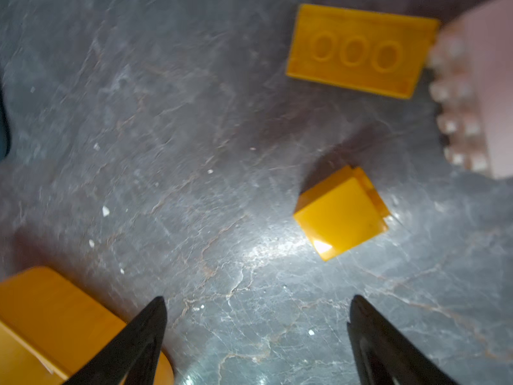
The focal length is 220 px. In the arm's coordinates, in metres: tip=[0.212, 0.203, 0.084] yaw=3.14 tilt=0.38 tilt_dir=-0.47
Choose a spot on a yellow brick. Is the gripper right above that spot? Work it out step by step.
Yellow brick: pixel (356, 49)
Where the gripper would land: (286, 230)
Error right in the picture ~ 0.034 m
Error up in the picture ~ 0.105 m
Picture right, in the arm's axes = (cos(yaw), sin(yaw)) = (cos(3.14), sin(3.14)) = (-1.000, 0.002)
Picture up, in the arm's axes = (-sin(yaw), cos(yaw)) = (-0.002, -1.000)
Move = error right * picture right + error up * picture up = 0.034 * (-1.000, 0.002) + 0.105 * (-0.002, -1.000) = (-0.034, -0.105) m
Target = tip + move = (0.212, 0.203) + (-0.034, -0.105) = (0.178, 0.098) m
Length of the move = sqrt((-0.034)**2 + (-0.105)**2) = 0.110 m
Lined up (within 0.02 m)? 0.110 >= 0.02, so no
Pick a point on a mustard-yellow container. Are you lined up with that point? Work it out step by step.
Mustard-yellow container: pixel (33, 327)
Where the gripper would land: (286, 230)
Error right in the picture ~ -0.226 m
Error up in the picture ~ -0.105 m
Picture right, in the arm's axes = (cos(yaw), sin(yaw)) = (cos(3.14), sin(3.14)) = (-1.000, 0.002)
Picture up, in the arm's axes = (-sin(yaw), cos(yaw)) = (-0.002, -1.000)
Move = error right * picture right + error up * picture up = -0.226 * (-1.000, 0.002) + (-0.105) * (-0.002, -1.000) = (0.226, 0.105) m
Target = tip + move = (0.212, 0.203) + (0.226, 0.105) = (0.438, 0.308) m
Length of the move = sqrt(0.226**2 + 0.105**2) = 0.249 m
Lined up (within 0.02 m)? 0.249 >= 0.02, so no
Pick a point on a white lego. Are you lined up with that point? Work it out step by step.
White lego: pixel (484, 60)
Where the gripper would land: (286, 230)
Error right in the picture ~ 0.079 m
Error up in the picture ~ 0.094 m
Picture right, in the arm's axes = (cos(yaw), sin(yaw)) = (cos(3.14), sin(3.14)) = (-1.000, 0.002)
Picture up, in the arm's axes = (-sin(yaw), cos(yaw)) = (-0.002, -1.000)
Move = error right * picture right + error up * picture up = 0.079 * (-1.000, 0.002) + 0.094 * (-0.002, -1.000) = (-0.079, -0.094) m
Target = tip + move = (0.212, 0.203) + (-0.079, -0.094) = (0.133, 0.109) m
Length of the move = sqrt((-0.079)**2 + (-0.094)**2) = 0.123 m
Lined up (within 0.02 m)? 0.123 >= 0.02, so no
